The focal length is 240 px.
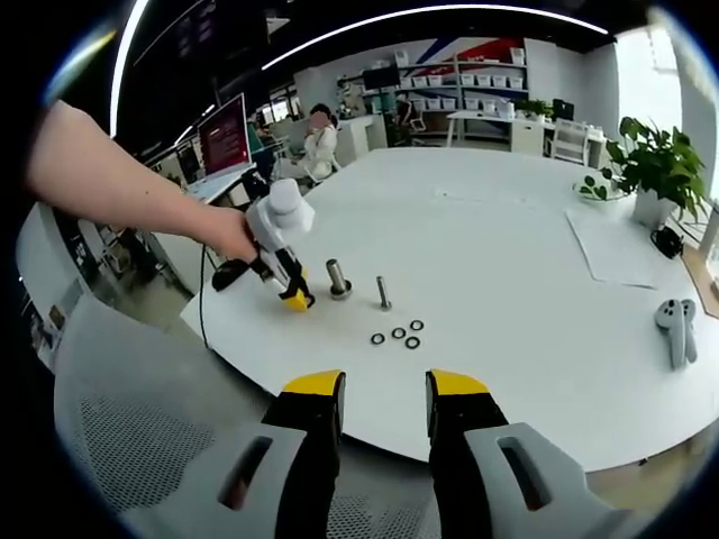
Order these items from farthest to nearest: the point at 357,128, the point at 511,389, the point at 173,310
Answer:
the point at 357,128 > the point at 173,310 > the point at 511,389

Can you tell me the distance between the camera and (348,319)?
1.145 feet

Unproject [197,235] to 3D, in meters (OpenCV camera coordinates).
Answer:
(-0.214, -0.040, 0.227)

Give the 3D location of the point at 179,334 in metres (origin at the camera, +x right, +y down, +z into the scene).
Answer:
(-0.446, 0.151, 0.390)

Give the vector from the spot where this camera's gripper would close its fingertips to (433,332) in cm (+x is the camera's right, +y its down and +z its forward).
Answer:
(6.9, 3.2, 17.5)

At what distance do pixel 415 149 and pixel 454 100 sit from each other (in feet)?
15.753

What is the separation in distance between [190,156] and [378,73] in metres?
3.725

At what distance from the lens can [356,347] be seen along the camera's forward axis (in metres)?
0.308

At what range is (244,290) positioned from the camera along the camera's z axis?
0.453 meters

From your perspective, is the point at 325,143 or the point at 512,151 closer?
the point at 325,143

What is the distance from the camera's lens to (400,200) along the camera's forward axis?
61.9 cm

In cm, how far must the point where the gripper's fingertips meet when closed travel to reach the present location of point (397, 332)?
19.1

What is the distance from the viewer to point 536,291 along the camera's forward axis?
31.1 centimetres

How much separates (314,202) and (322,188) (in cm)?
12.8

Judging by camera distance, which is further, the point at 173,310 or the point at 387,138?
the point at 387,138

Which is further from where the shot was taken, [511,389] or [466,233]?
[466,233]

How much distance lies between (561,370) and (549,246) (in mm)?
267

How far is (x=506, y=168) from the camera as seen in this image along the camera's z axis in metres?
0.706

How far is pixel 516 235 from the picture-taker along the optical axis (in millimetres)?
421

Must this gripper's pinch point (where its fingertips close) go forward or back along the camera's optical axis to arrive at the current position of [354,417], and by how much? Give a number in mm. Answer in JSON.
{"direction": "forward", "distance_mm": 106}

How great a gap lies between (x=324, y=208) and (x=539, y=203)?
0.613 metres

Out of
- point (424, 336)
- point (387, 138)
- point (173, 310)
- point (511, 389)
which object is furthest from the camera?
point (387, 138)

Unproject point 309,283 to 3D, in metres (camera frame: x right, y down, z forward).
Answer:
(-0.119, 0.029, 0.430)

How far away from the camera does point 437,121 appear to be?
176.69 inches

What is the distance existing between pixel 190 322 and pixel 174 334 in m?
0.065

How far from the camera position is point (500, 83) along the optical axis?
3.470m

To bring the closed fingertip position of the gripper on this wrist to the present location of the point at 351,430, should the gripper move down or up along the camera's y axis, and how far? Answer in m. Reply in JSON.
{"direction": "down", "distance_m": 0.129}
